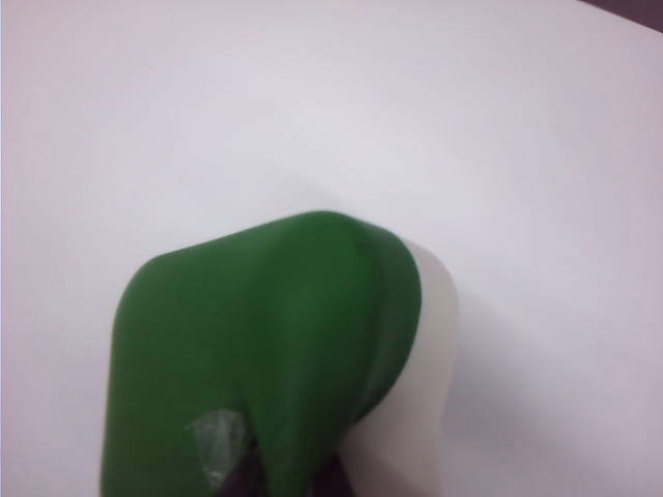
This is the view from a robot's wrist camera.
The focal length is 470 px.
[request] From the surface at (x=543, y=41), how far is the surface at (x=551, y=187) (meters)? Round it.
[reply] Looks like 0.07 m.
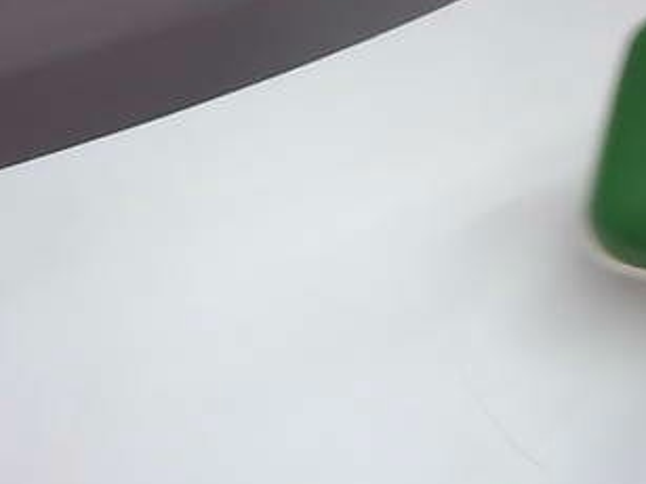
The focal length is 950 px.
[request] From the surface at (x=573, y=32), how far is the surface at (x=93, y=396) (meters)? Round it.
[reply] Looks like 0.32 m.
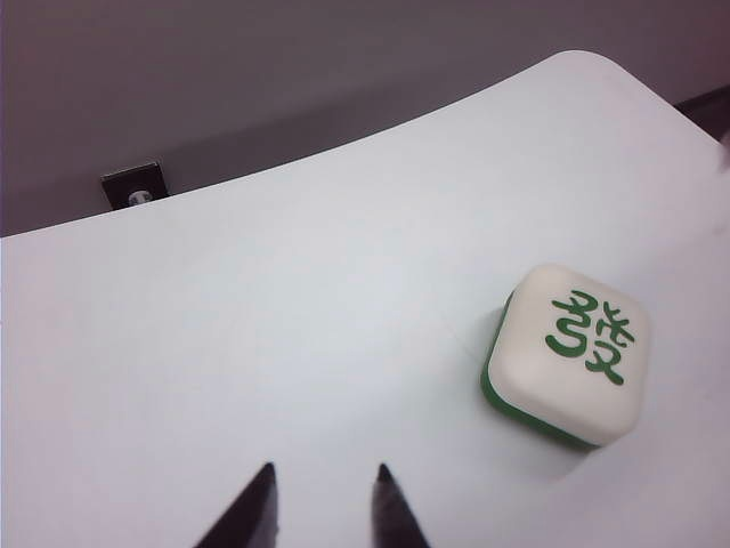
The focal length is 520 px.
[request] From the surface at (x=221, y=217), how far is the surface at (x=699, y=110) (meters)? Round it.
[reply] Looks like 1.31 m.
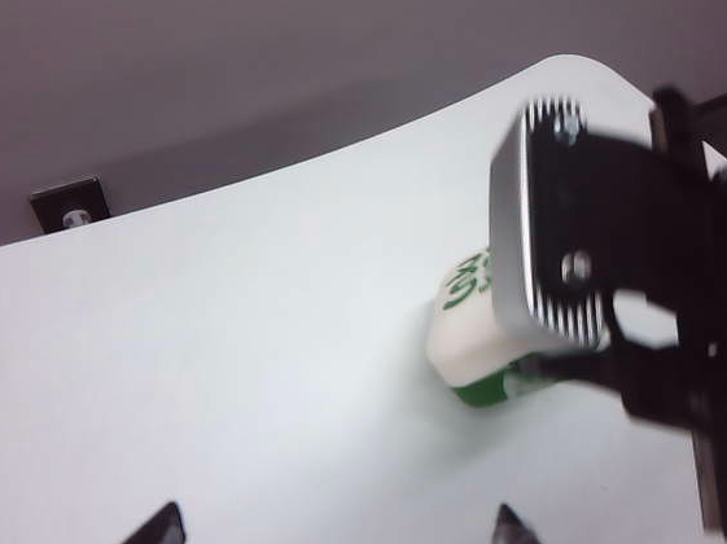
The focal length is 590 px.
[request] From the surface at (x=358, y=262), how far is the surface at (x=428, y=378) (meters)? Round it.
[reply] Looks like 0.10 m.
